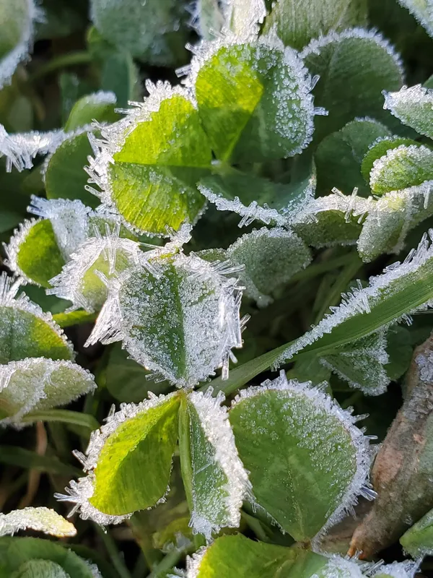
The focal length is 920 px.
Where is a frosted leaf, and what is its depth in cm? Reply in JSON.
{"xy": [307, 449], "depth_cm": 8.7}
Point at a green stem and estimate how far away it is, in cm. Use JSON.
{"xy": [63, 417], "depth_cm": 10.1}
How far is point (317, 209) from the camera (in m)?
0.091
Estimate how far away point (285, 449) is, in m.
0.088
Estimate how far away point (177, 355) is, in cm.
8.9
